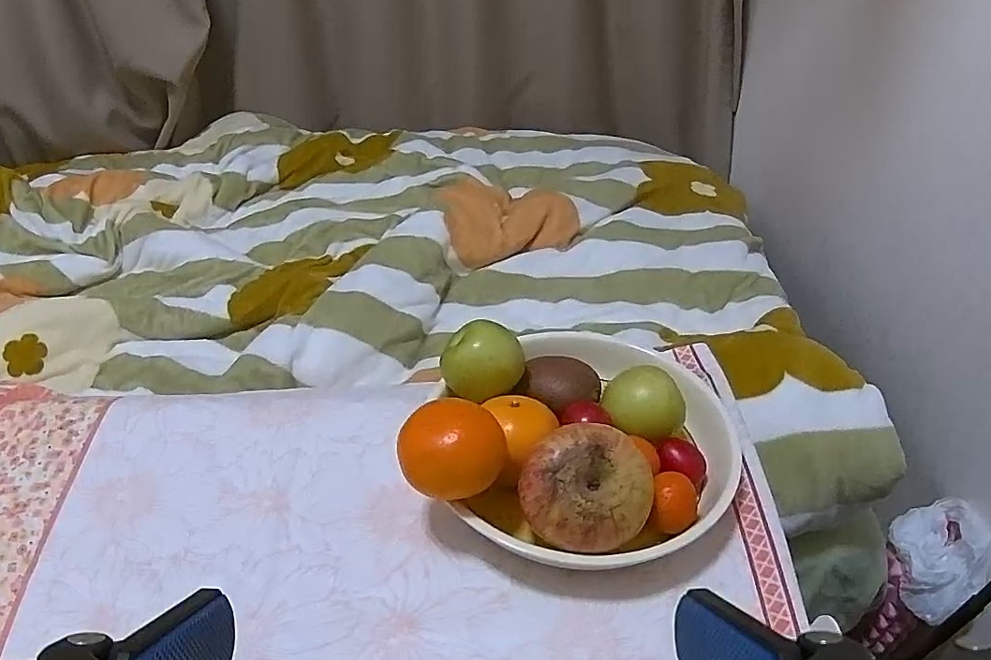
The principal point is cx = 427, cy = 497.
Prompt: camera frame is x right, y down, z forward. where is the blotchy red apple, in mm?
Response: (69, 28, 348)

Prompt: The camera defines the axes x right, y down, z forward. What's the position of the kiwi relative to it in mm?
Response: (72, -34, 442)

